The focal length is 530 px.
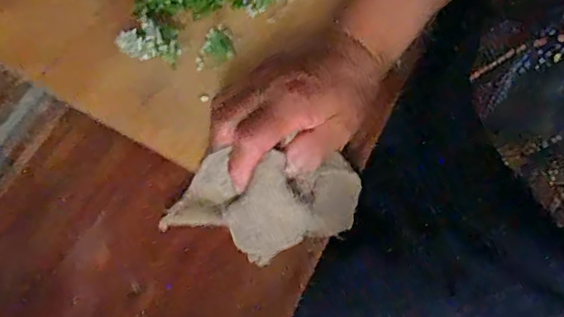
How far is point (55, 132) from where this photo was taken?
43.0 centimetres

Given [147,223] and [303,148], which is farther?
[147,223]

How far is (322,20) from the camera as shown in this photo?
0.464m

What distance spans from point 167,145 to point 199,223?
0.066 meters

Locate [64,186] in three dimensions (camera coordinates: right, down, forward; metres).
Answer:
(-0.172, 0.022, 0.422)

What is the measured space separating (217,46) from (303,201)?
153 millimetres

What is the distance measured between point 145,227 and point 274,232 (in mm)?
113

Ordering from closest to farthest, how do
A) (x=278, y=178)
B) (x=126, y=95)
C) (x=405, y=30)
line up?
(x=278, y=178), (x=405, y=30), (x=126, y=95)

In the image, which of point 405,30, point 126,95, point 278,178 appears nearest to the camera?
point 278,178

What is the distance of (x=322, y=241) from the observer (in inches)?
16.30

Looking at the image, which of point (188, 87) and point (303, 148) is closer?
point (303, 148)

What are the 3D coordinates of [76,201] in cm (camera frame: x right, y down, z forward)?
(-16.2, 3.4, 42.0)

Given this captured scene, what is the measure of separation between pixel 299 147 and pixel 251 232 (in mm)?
68

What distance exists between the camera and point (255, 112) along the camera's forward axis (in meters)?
0.369

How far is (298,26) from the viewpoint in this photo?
462mm

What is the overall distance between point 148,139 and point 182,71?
6.4 centimetres

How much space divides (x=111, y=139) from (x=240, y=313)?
173 mm

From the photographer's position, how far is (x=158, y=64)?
0.440 meters

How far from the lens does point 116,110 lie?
1.423ft

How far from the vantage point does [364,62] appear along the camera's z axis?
0.388 m

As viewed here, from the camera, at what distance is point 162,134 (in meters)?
0.422

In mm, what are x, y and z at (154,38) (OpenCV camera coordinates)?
(-101, -95, 421)

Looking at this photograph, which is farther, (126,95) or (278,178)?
(126,95)
